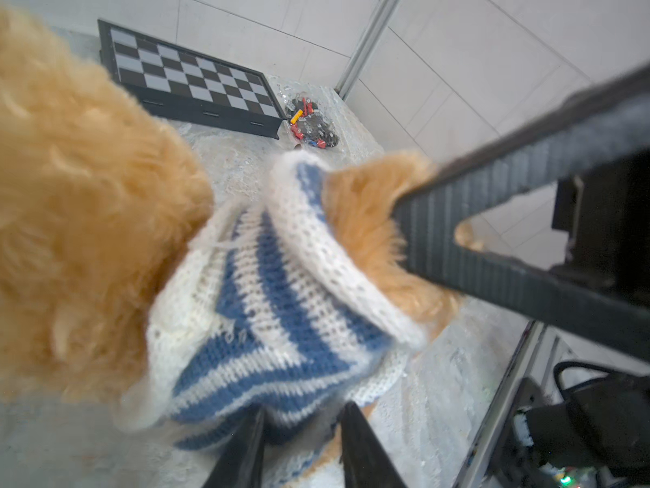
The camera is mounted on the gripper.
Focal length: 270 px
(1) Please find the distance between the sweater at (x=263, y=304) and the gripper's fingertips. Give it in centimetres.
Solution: 5.3 centimetres.
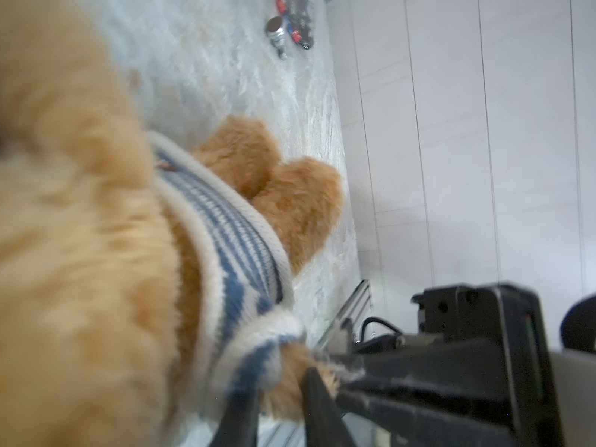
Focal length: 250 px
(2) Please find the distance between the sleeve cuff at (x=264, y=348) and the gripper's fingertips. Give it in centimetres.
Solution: 2.1 centimetres.
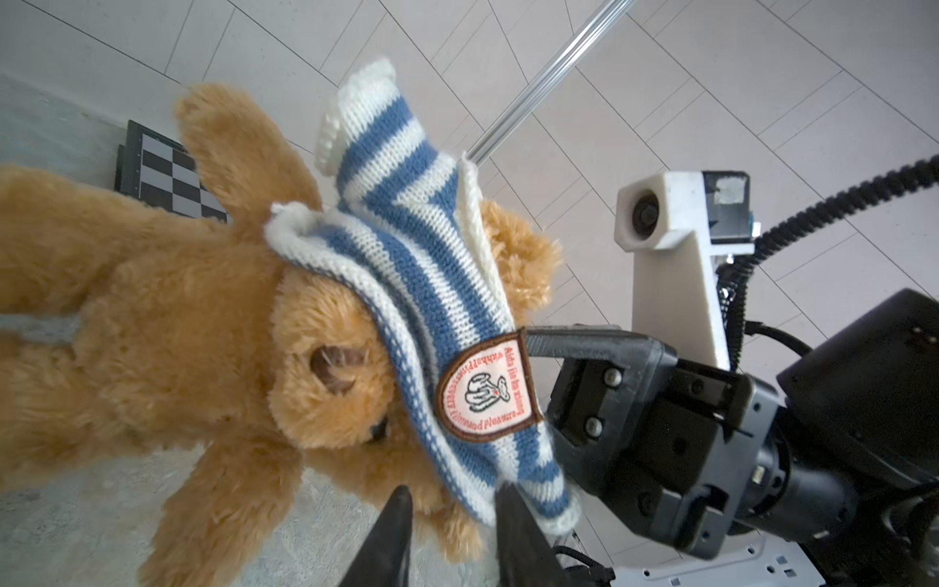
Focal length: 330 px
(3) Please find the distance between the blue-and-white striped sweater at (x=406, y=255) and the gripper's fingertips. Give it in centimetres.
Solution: 7.0 centimetres.
